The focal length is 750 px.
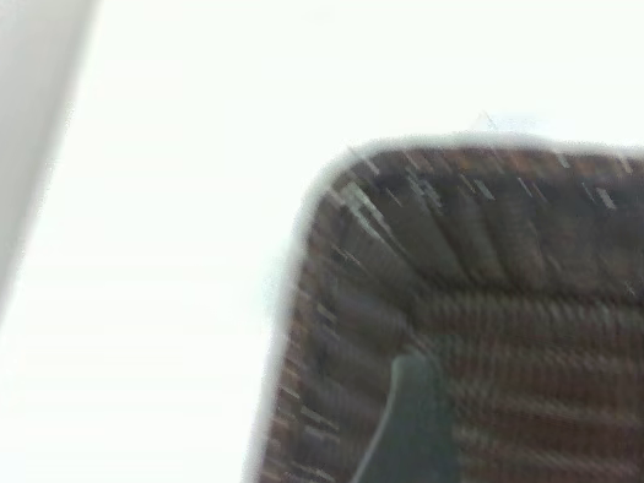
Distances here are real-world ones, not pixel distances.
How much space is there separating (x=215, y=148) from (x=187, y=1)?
0.438 ft

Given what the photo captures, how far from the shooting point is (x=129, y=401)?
1.572 ft

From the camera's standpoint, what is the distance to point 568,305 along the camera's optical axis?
0.408 m

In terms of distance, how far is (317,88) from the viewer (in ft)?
1.676

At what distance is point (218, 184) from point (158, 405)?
14.9 centimetres

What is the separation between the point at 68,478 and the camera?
47.6 centimetres

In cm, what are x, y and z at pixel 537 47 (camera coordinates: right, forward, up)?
(13.4, 46.6, 12.1)

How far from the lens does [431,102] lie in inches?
18.82

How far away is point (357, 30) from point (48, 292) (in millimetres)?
279

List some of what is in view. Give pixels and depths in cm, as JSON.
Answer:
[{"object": "basket", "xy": [523, 348], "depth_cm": 40.8}]

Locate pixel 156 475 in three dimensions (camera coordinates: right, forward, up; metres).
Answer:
(-0.099, 0.456, -0.140)

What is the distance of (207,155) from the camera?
51.6 centimetres

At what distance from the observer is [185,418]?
0.463 m

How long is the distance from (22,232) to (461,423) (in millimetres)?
344

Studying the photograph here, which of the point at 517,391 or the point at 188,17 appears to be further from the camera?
the point at 188,17

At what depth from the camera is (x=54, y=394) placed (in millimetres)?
502
